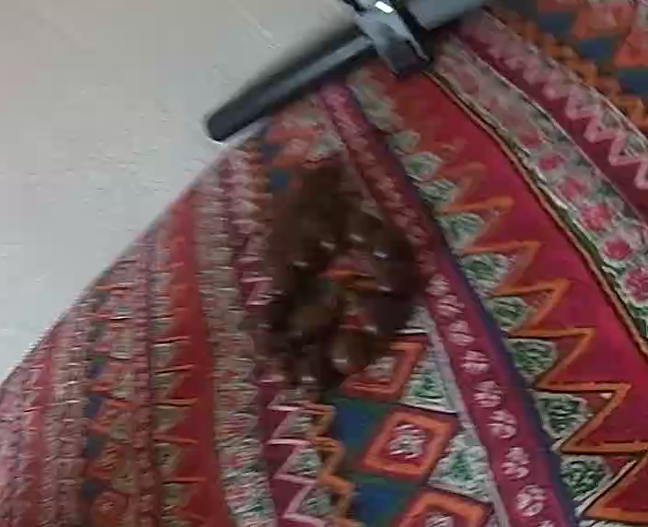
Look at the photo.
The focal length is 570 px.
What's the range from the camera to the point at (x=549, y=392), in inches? 7.9
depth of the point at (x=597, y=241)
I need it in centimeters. 21.9
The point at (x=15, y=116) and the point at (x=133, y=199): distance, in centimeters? 15.2
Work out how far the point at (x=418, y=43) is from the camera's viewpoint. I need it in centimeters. 34.1
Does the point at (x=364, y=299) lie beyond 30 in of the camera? nope
